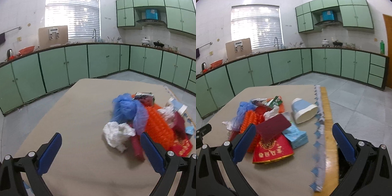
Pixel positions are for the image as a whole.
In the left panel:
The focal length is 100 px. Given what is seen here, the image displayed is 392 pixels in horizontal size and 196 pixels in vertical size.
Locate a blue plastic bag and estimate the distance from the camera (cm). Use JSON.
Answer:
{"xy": [126, 107], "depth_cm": 22.4}

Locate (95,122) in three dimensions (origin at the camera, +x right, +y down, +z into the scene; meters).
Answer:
(-0.007, 0.069, 0.275)

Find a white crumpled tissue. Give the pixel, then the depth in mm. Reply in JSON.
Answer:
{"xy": [117, 137], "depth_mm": 187}

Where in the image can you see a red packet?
(181, 146)

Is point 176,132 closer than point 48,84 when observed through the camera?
Yes

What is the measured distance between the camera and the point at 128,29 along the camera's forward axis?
2.54 meters

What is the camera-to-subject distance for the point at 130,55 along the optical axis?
242.1cm

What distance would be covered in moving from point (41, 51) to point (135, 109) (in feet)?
4.92

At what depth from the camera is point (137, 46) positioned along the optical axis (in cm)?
213.6

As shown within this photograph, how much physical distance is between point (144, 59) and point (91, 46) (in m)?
1.36

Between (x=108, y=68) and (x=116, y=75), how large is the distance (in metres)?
0.26

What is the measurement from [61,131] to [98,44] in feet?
6.10

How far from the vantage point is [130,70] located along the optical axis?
102.18 inches

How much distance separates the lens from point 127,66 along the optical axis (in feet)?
8.34

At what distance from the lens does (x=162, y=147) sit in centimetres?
7.0

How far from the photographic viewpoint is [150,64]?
81.27 inches

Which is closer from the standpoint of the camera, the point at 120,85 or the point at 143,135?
the point at 143,135

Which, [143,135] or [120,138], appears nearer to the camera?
[143,135]

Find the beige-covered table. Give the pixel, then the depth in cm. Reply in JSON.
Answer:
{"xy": [72, 117], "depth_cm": 29.7}

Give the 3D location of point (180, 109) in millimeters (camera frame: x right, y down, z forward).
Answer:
(272, 32, 242)

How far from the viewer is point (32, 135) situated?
227 mm
